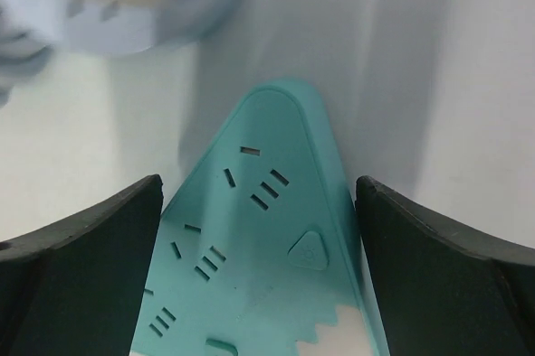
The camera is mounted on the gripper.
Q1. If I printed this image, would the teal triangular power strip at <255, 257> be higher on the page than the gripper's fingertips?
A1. no

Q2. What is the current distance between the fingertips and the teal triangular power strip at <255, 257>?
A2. 32 mm

